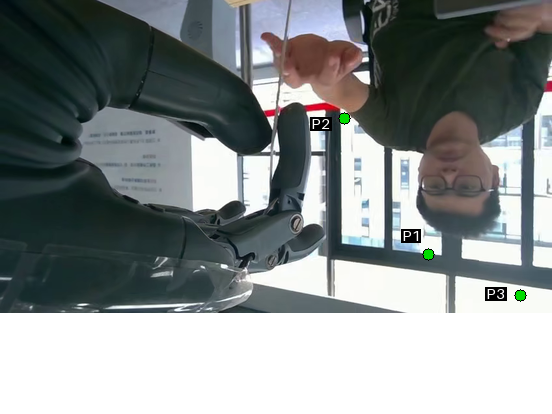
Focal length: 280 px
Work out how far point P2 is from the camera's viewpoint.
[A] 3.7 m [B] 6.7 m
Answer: A
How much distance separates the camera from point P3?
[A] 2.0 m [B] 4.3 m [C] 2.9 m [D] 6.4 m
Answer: C
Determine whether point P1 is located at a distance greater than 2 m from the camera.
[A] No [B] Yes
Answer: B
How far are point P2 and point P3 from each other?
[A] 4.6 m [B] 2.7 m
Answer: B
